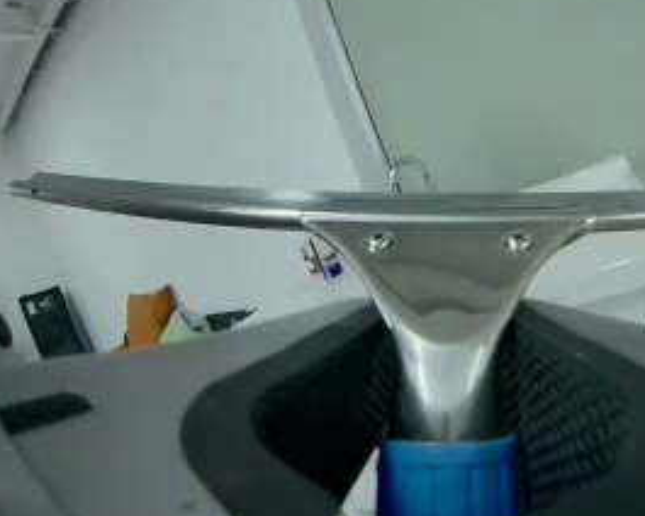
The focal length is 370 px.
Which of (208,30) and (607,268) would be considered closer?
(607,268)

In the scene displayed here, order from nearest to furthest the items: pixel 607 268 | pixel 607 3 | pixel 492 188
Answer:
pixel 607 268 → pixel 607 3 → pixel 492 188

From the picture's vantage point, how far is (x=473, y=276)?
0.098 meters

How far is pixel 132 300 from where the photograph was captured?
2366 millimetres

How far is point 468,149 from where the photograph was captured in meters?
1.155

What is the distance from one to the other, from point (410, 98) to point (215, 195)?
4.056ft

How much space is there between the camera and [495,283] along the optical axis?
9.6 cm

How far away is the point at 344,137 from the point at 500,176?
0.557 meters

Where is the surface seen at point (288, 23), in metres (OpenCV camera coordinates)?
(-0.169, -0.811, 1.168)

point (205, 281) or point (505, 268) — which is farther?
point (205, 281)

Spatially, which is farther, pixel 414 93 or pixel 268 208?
pixel 414 93

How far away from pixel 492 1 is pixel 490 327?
1.240 metres

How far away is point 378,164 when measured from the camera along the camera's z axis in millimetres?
1344

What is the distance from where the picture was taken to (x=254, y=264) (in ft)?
5.703

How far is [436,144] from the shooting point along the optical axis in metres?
1.214

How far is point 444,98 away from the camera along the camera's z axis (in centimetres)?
112.6

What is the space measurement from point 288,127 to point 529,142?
86.9cm

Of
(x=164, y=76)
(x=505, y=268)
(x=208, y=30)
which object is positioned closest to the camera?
(x=505, y=268)

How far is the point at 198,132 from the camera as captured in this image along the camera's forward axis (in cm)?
166.0

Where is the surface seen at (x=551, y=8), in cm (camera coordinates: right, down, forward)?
(68.2, -74.1, 79.3)

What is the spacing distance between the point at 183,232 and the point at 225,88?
82.0cm

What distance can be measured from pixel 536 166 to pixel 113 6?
2.441 meters

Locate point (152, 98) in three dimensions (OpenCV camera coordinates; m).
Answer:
(-0.918, -0.743, 1.811)
